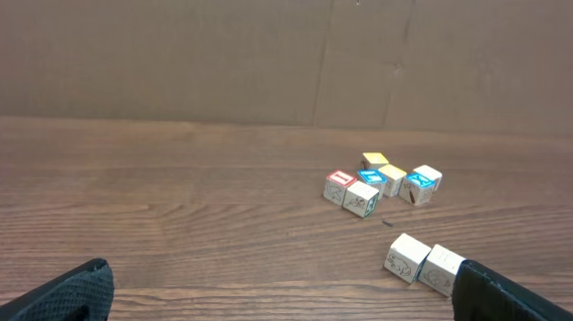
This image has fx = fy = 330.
Depth of the point at (72, 101) from the viewer? Use mm. Just the number. Answer: 565
Tell me which of the point at (323, 65) and the point at (127, 223) is more distant from the lens. Answer: point at (323, 65)
Which would the camera see as farther away: the point at (0, 241) or the point at (421, 147)? Answer: point at (421, 147)
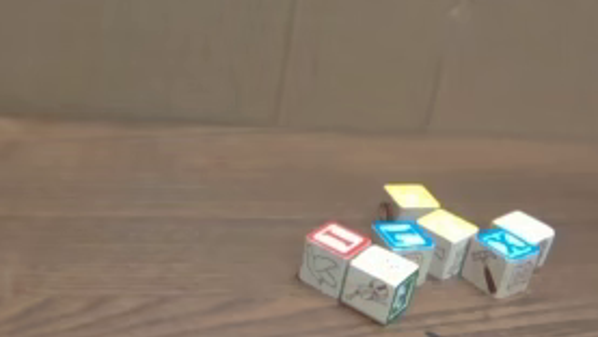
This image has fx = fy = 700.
Depth of the point at (568, 20) from the viewer? Use mm. Just the number. Answer: 669
Tell me which of the point at (501, 78) and the point at (581, 253) is more distant from the lens. Answer: point at (501, 78)
